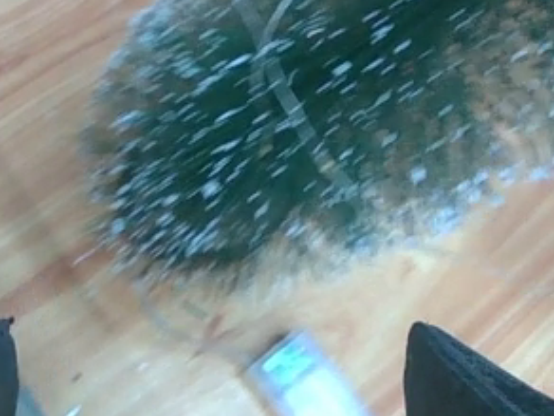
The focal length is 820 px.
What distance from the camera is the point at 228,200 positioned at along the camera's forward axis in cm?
25.0

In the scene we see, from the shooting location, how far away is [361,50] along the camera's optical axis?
0.204 m

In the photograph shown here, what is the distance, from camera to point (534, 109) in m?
0.209

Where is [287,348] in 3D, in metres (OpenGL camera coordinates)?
(0.004, -0.066, -0.384)

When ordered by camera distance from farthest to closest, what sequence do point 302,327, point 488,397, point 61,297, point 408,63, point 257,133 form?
point 302,327
point 61,297
point 257,133
point 408,63
point 488,397

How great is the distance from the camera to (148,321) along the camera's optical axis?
376mm

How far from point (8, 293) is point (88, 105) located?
100 millimetres

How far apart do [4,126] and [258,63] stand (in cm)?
20.7

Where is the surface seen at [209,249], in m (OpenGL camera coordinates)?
(-0.023, -0.014, -0.279)

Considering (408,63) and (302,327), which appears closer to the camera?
(408,63)

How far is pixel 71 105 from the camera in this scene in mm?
394

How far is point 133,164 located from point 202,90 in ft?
0.175

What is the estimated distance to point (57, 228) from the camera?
37.5 cm

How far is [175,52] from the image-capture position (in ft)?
0.802

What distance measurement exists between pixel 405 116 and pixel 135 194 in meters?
0.113

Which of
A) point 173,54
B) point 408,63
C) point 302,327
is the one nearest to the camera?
point 408,63

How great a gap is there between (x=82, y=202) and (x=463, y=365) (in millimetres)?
288

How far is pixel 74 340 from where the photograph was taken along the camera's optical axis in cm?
36.3

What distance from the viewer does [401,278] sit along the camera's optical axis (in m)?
0.425

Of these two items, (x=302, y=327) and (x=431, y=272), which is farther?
(x=431, y=272)

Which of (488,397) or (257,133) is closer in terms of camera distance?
(488,397)

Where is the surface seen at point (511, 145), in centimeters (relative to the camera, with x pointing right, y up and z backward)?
(6.0, 1.6, -21.8)

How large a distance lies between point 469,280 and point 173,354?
0.536ft
